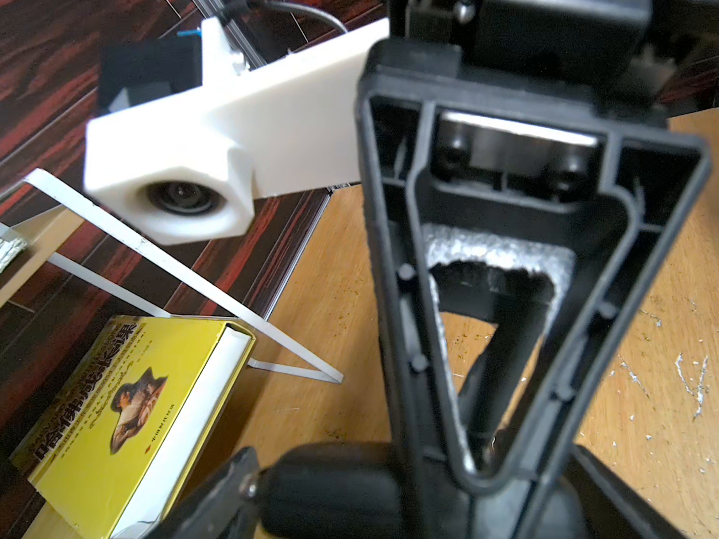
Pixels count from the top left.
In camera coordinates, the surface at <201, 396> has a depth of 30.4 cm.
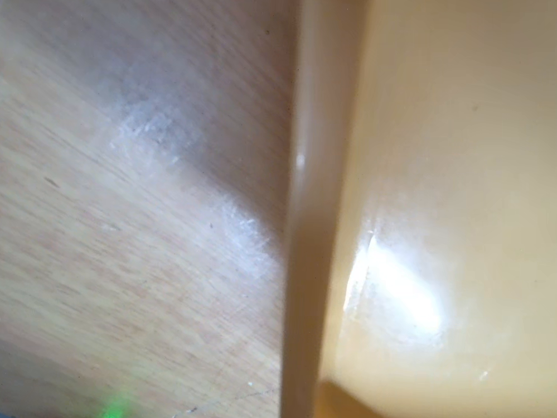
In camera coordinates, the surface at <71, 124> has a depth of 10.1 cm.
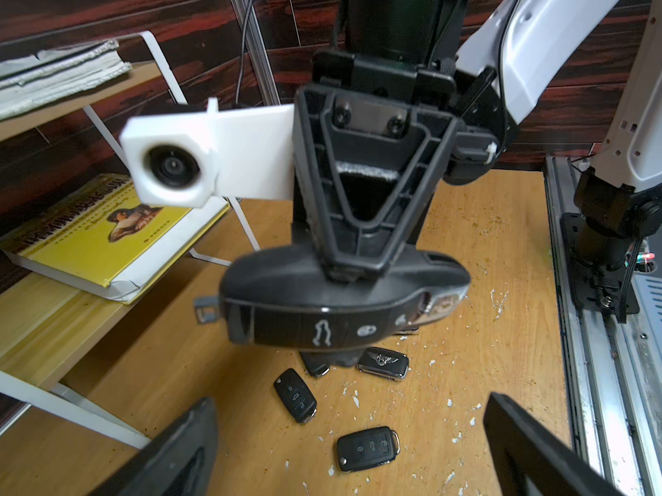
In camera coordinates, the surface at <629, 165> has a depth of 29.2 cm.
